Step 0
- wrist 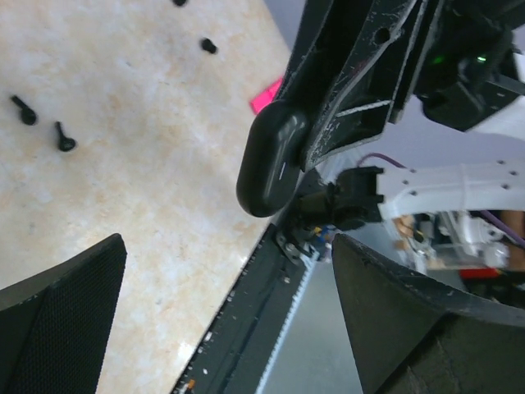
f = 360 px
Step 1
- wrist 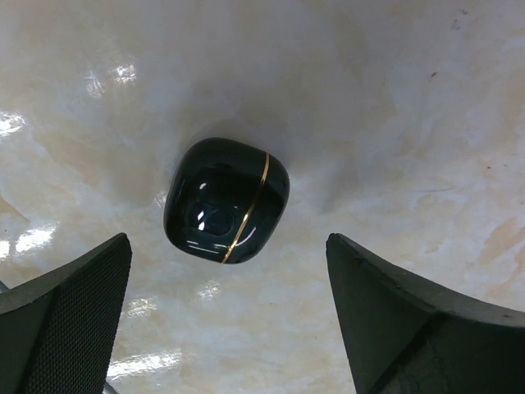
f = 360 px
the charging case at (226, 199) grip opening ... 43 mm
